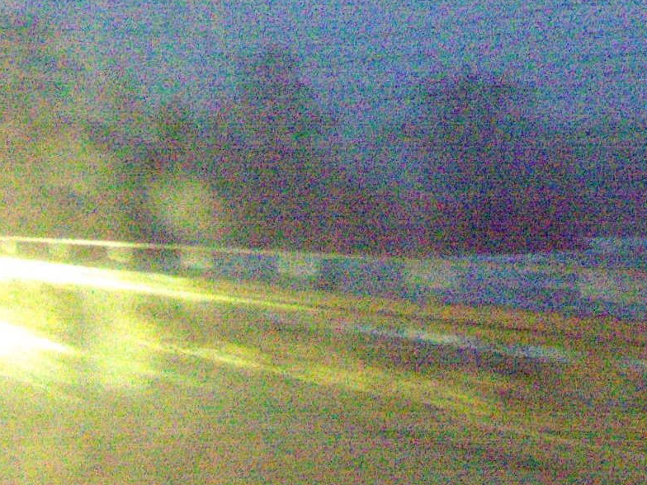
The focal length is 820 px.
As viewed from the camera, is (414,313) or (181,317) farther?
(414,313)

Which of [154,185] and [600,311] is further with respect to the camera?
[154,185]

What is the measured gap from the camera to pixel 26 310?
540 inches

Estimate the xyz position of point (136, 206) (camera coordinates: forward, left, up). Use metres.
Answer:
(76.03, 15.98, 3.18)

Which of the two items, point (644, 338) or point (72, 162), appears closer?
point (644, 338)

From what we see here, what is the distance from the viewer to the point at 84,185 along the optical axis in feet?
251

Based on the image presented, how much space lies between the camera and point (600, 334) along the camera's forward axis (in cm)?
2255

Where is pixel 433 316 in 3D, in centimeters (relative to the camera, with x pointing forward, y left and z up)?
(2764, -374, -241)

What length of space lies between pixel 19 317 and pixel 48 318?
84 centimetres

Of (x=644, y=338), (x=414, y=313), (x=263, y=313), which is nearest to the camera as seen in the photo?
(x=263, y=313)

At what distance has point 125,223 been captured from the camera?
73391 mm

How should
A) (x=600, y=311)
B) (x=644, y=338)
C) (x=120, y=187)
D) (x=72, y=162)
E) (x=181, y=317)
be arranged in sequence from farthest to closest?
(x=120, y=187) → (x=72, y=162) → (x=600, y=311) → (x=644, y=338) → (x=181, y=317)

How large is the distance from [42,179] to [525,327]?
188ft

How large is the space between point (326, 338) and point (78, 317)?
1574 cm

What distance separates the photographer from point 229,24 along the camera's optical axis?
8.77 feet

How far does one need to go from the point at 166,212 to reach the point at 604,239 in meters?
76.1

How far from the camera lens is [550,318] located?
24.5 meters

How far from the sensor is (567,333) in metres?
23.3

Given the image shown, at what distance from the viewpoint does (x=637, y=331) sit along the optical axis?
22157 mm

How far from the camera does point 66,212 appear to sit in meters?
71.2

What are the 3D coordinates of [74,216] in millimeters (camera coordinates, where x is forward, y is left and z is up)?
(74283, 20647, 2242)

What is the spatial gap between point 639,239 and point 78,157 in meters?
70.4

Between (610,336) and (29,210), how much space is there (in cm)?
5911
